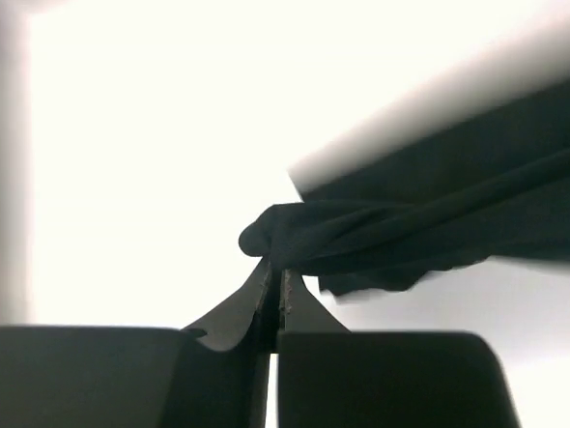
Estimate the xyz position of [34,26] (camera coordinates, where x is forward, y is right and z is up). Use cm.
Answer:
(38.4, -25.1, 18.7)

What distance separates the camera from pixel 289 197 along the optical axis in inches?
12.73

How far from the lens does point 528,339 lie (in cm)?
28.1

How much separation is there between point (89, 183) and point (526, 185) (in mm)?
363

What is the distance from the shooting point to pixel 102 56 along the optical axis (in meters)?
0.37

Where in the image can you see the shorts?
(372,239)

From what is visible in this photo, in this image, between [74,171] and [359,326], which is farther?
[74,171]

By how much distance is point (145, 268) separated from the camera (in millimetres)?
342

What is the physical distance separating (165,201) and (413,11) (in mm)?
271

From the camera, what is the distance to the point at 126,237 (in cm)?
34.8

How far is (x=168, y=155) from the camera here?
0.35 metres

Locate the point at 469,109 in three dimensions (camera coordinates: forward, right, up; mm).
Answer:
(291, 143, 81)

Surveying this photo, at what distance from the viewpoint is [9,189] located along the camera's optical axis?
1.239ft

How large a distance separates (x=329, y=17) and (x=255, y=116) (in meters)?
0.11

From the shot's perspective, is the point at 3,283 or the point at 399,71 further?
the point at 3,283

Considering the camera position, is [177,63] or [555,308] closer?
[555,308]

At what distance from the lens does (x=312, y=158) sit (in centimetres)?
32.2

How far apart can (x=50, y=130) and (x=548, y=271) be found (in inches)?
17.93
